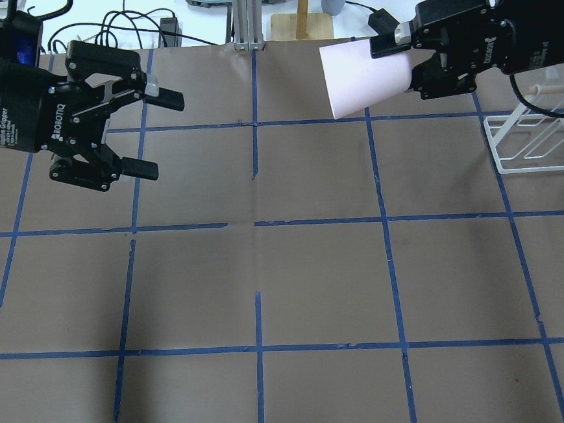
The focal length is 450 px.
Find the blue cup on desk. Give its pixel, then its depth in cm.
(331, 6), 117.9 cm
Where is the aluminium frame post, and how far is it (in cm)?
(247, 12), 97.2 cm
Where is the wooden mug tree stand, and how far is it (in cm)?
(300, 24), 114.1 cm
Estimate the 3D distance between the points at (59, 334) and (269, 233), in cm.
42.4
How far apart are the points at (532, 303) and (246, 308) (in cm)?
50.4
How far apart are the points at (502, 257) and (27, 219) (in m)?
0.915
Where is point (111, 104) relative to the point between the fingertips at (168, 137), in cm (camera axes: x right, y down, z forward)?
-3.8, -1.6, -5.9
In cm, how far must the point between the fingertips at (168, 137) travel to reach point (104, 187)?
8.5
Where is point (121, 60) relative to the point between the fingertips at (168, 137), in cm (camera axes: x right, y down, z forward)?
-2.9, -5.3, -6.4
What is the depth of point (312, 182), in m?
0.914
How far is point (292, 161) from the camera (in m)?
0.939
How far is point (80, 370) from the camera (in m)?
0.785
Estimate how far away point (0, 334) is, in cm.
82.5
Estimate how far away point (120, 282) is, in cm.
84.8
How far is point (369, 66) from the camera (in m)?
0.456
